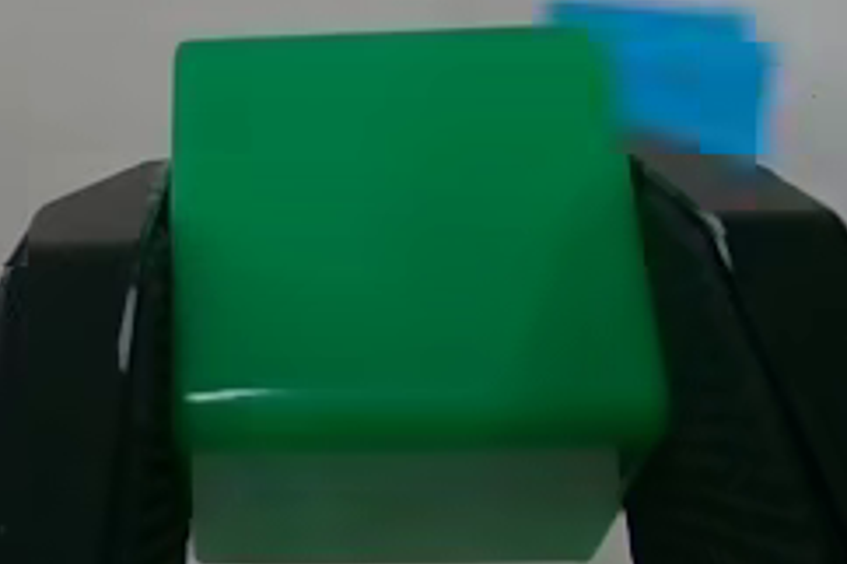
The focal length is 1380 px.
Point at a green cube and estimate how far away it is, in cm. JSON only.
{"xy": [418, 376], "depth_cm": 7.7}
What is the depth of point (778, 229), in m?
0.074
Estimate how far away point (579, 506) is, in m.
0.087
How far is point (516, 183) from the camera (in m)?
0.083
